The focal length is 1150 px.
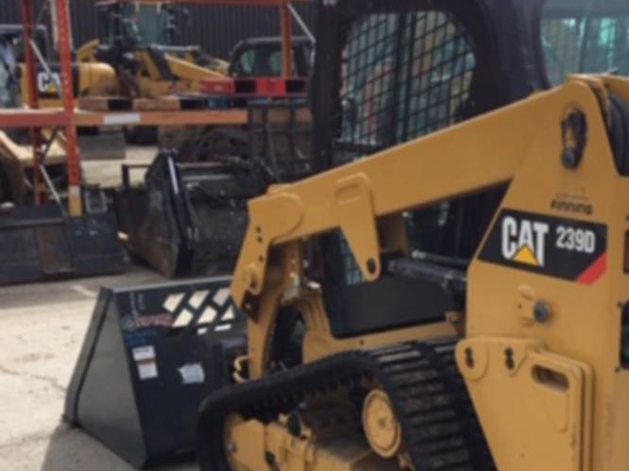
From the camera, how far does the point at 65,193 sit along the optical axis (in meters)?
14.7

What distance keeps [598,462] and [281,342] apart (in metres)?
1.99

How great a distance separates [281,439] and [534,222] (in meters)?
1.67

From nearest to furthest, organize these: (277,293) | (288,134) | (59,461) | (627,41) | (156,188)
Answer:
1. (627,41)
2. (277,293)
3. (59,461)
4. (288,134)
5. (156,188)

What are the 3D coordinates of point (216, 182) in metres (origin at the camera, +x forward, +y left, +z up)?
(10.62, 0.88, 0.47)

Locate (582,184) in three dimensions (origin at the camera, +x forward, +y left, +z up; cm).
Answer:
(309, -73, 14)

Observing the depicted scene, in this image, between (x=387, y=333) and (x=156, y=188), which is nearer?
(x=387, y=333)

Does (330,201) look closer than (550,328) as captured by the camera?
No

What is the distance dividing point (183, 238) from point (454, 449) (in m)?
6.77

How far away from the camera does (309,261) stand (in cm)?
460

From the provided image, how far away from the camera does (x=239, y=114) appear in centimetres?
1284

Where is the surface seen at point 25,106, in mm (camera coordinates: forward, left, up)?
(15745, 3775, 1681)

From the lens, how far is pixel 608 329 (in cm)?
305

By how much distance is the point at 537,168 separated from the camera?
3244 mm

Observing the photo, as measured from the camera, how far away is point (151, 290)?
18.5 ft

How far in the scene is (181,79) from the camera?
2011 cm

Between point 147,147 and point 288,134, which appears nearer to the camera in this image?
point 288,134

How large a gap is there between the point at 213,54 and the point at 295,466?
26.4 m

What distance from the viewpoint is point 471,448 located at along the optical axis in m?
3.59

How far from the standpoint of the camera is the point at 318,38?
4580 mm

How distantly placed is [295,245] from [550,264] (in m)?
1.58

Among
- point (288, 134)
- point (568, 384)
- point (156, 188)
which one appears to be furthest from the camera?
point (156, 188)

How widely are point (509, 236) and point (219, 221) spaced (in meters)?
7.20
